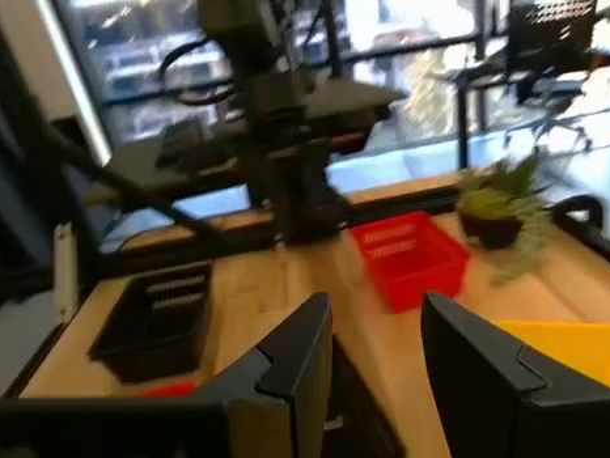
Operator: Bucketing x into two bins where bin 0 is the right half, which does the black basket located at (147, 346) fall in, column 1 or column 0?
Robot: column 1
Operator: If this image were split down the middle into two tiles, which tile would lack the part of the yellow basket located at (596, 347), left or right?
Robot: left
